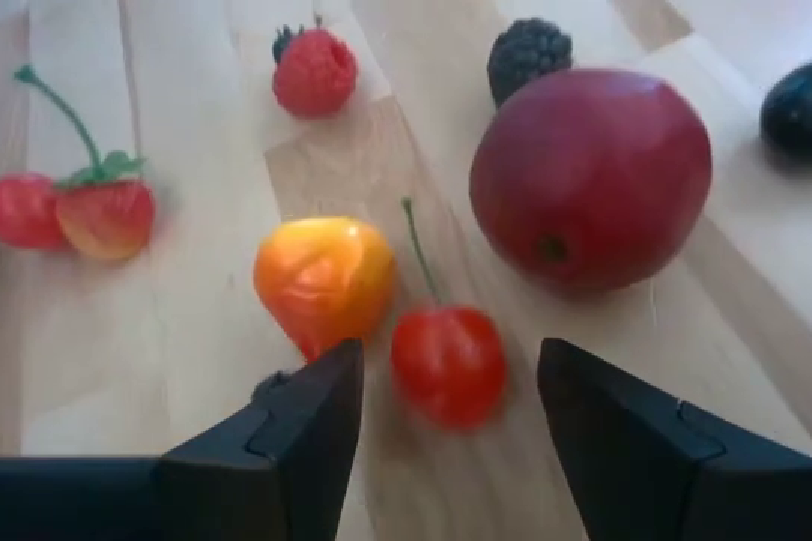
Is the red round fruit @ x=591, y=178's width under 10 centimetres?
yes

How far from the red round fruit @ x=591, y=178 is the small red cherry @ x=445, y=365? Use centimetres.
About 4.6 centimetres.

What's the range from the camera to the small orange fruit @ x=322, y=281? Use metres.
It's 0.103 metres away.

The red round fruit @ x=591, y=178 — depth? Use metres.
Maybe 0.087 metres.

